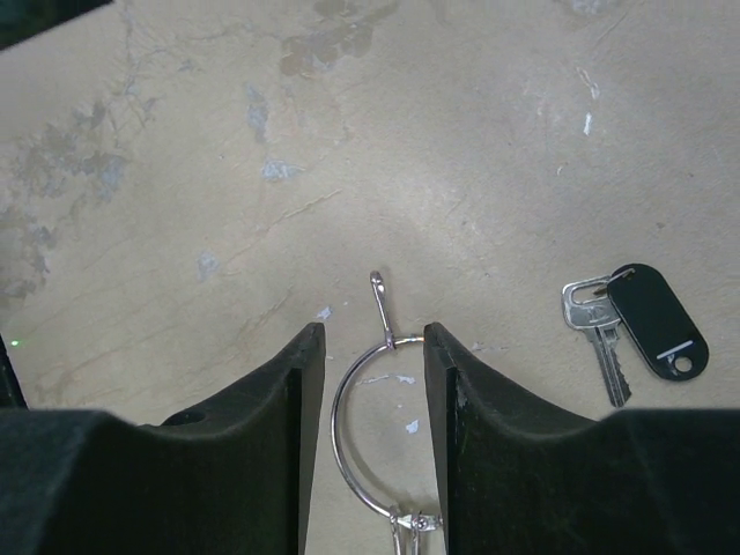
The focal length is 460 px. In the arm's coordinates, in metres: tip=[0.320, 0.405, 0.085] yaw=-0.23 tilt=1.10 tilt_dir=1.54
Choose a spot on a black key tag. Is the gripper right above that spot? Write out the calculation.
Black key tag: pixel (674, 349)
Going straight down, the gripper lands at: (430, 339)
Offset right in the picture ≈ 0.099 m
Offset up in the picture ≈ -0.006 m
Picture right, in the arm's axes = (cos(yaw), sin(yaw)) = (cos(-0.23), sin(-0.23)) = (0.974, -0.228)
Picture up, in the arm's axes = (-sin(yaw), cos(yaw)) = (0.228, 0.974)
Move = offset right · picture right + offset up · picture up = 0.099 · (0.974, -0.228) + (-0.006) · (0.228, 0.974) = (0.095, -0.028) m
New position = tip + move = (0.320, 0.405) + (0.095, -0.028) = (0.415, 0.377) m
Distance to move = √(0.095² + (-0.028)²) = 0.099 m
Lined up (within 0.02 m)? 0.099 ≥ 0.02, so no
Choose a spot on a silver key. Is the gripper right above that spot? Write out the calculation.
Silver key: pixel (594, 317)
Going straight down, the gripper lands at: (430, 339)
Offset right in the picture ≈ 0.071 m
Offset up in the picture ≈ 0.007 m
Picture right, in the arm's axes = (cos(yaw), sin(yaw)) = (cos(-0.23), sin(-0.23)) = (0.974, -0.228)
Picture up, in the arm's axes = (-sin(yaw), cos(yaw)) = (0.228, 0.974)
Move = offset right · picture right + offset up · picture up = 0.071 · (0.974, -0.228) + 0.007 · (0.228, 0.974) = (0.071, -0.009) m
New position = tip + move = (0.320, 0.405) + (0.071, -0.009) = (0.391, 0.396) m
Distance to move = √(0.071² + (-0.009)²) = 0.072 m
Lined up (within 0.02 m)? 0.072 ≥ 0.02, so no
